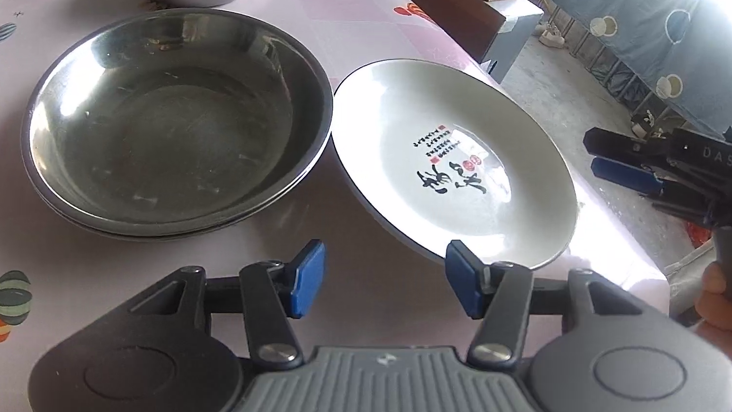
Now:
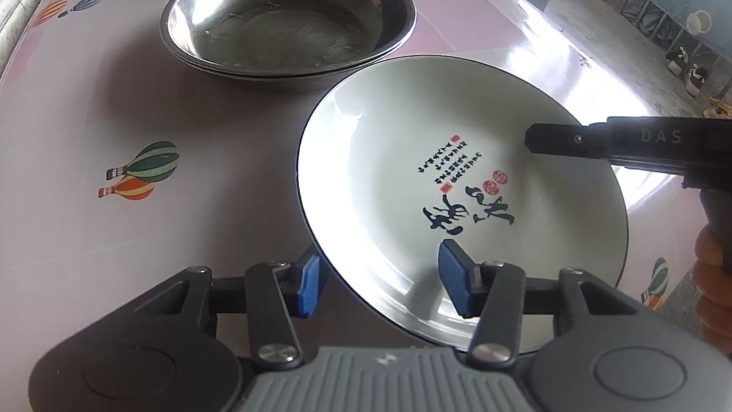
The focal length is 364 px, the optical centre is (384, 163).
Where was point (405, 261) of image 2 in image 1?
out of view
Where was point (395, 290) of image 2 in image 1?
out of view
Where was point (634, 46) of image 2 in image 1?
[599, 106]
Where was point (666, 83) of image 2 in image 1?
hidden
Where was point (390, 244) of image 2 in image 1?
out of view
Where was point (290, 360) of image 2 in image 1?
on the gripper
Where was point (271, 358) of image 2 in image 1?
on the gripper
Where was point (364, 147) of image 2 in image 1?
hidden
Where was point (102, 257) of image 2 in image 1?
out of view
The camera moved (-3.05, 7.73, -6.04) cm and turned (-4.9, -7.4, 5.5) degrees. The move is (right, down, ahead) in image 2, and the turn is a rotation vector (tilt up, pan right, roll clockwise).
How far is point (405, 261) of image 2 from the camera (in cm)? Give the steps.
Match in image 1: out of view, so can't triangulate
Estimated depth ≈ 16.8 cm
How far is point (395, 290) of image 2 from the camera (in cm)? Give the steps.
Match in image 1: out of view, so can't triangulate
Estimated depth ≈ 15.4 cm
